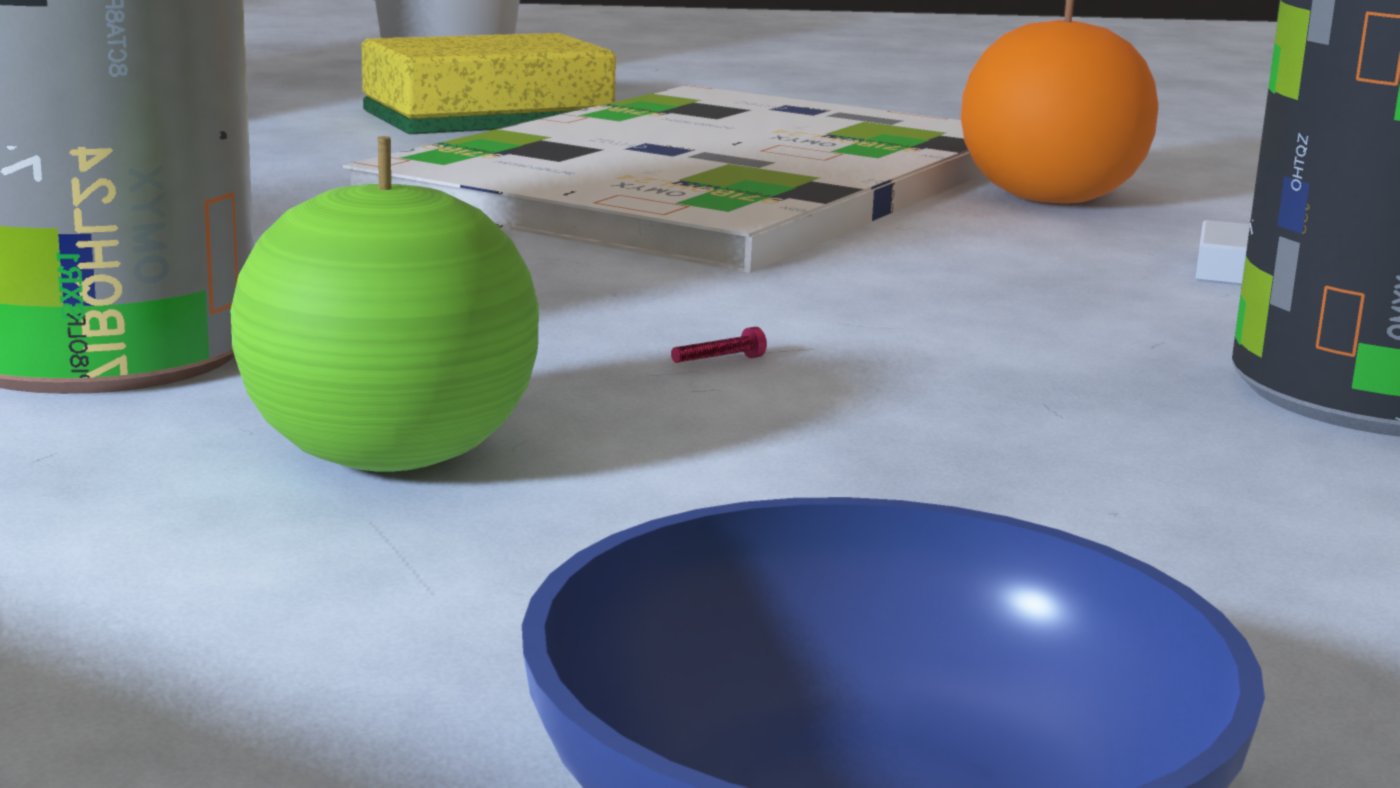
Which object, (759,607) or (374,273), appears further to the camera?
(374,273)

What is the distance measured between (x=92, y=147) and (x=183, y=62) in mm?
27

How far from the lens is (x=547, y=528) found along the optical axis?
0.344m

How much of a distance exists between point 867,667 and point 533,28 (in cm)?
79.1

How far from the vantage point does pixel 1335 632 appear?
31.4cm

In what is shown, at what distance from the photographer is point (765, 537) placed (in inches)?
11.11

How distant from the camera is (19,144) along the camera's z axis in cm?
38.5

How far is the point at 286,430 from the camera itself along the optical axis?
0.354 metres

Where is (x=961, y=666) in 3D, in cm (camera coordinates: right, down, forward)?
(3.9, 4.1, 27.6)

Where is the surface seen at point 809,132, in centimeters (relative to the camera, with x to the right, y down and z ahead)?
(4.1, -9.7, 68.3)

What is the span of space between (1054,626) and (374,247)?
14.6 centimetres

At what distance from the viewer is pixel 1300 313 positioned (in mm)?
415

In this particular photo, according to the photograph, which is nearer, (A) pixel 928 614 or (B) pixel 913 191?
(A) pixel 928 614

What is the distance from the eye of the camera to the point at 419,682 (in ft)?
0.932

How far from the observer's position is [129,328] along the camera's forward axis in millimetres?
402

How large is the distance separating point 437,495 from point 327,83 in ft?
1.641

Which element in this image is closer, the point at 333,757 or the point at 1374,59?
the point at 333,757
